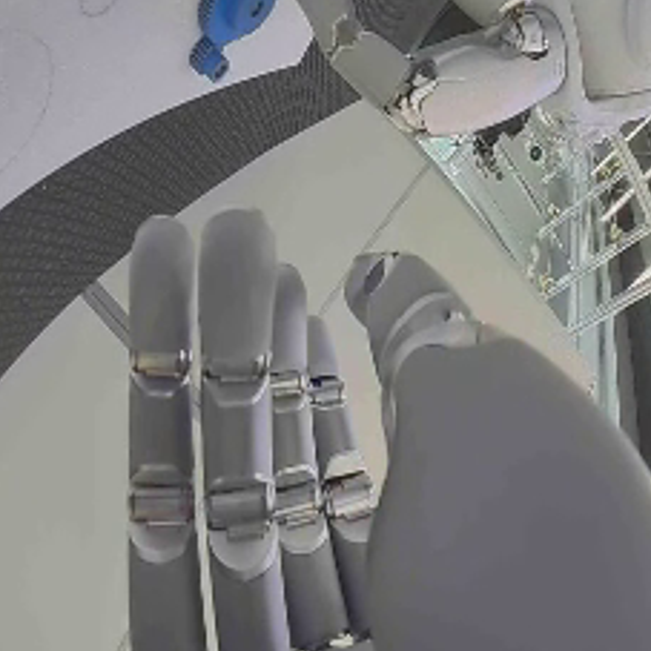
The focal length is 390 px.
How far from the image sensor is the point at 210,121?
345mm

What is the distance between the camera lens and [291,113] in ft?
1.656

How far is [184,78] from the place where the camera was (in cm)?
26.1

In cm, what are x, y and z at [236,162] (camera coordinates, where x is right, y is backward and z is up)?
(-11.3, -46.9, 16.1)

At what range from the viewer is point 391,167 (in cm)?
109.2

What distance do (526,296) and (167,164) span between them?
1.131 m

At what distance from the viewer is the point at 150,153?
29.4 cm

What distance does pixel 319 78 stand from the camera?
488 millimetres

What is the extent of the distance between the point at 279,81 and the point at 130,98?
0.701ft

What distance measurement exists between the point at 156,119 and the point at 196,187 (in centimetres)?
15.2

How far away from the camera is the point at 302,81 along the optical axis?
1.474 ft

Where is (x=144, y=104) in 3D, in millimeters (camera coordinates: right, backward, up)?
(-126, -243, 121)

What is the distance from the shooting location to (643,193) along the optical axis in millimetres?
917

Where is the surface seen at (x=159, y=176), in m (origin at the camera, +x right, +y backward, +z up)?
(-0.150, -0.330, 0.107)

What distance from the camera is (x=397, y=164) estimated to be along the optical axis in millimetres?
1099
